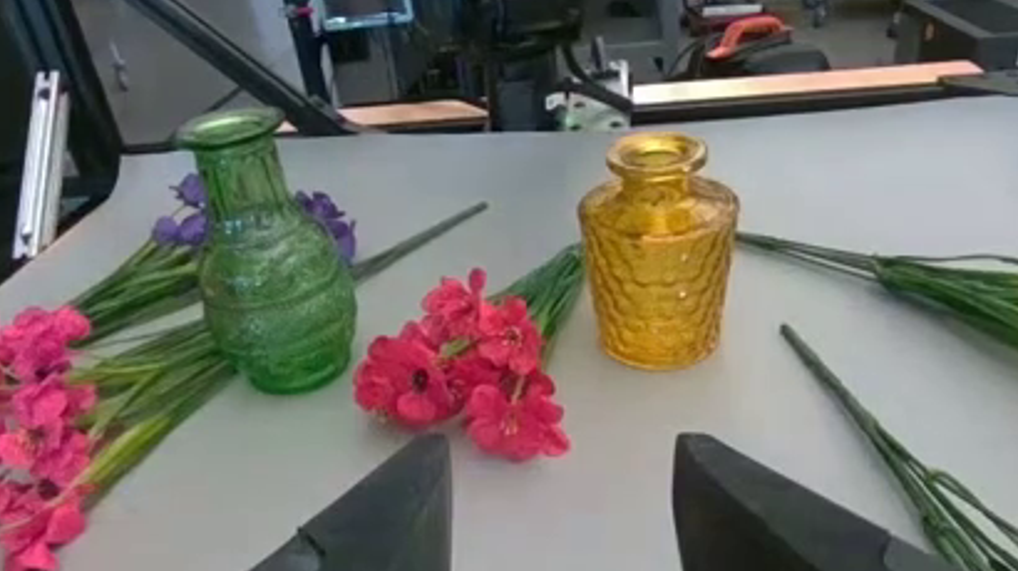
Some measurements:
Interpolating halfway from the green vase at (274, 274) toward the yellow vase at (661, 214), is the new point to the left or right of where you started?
right

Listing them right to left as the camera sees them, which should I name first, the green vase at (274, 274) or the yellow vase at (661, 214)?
the yellow vase

